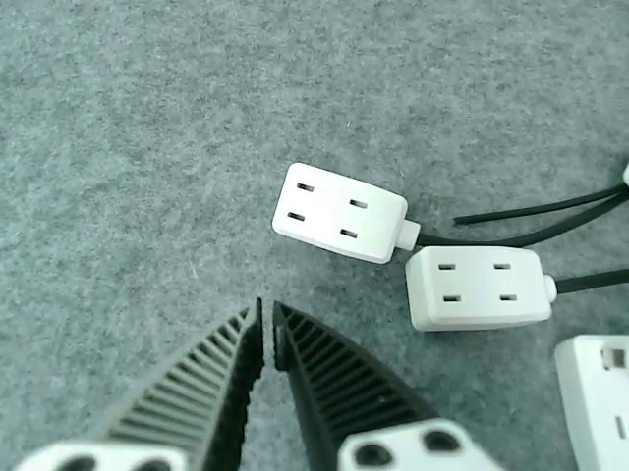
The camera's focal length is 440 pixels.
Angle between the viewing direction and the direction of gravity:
23 deg
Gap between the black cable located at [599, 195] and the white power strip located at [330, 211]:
2.4 cm
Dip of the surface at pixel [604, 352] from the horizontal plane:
8 deg
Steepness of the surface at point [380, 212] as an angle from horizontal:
20 deg
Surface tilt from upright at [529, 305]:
78 deg
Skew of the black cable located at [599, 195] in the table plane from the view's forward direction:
77 deg
